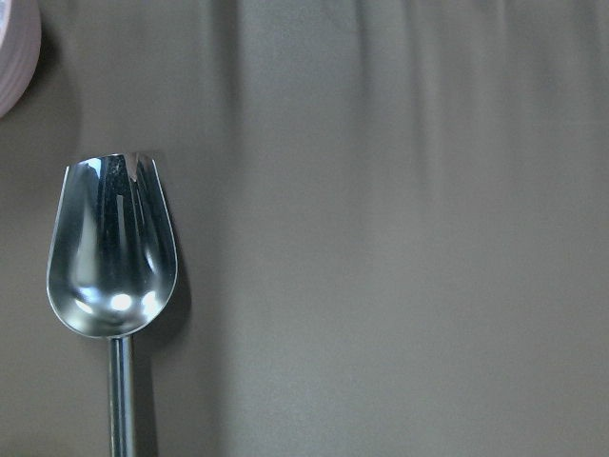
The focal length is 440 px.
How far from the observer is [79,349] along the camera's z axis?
1.211 feet

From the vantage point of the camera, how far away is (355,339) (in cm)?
37.6

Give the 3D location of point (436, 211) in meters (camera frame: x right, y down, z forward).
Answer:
(0.112, -0.013, 0.379)

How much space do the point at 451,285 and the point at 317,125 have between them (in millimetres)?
179

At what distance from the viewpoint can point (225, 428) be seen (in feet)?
1.219

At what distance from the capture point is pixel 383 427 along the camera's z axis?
0.375 m

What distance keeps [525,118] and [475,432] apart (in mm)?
275

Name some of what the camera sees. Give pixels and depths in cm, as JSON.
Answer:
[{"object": "steel scoop", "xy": [112, 257], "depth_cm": 34.3}]

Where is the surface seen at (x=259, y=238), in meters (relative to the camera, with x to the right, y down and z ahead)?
(-0.040, 0.010, 0.375)

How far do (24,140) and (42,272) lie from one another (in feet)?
0.370

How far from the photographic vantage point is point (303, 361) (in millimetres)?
374

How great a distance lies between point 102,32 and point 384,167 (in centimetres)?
26.7

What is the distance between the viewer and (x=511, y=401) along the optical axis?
1.242 ft

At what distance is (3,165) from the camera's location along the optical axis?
1.212 feet

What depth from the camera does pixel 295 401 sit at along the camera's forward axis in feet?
1.226
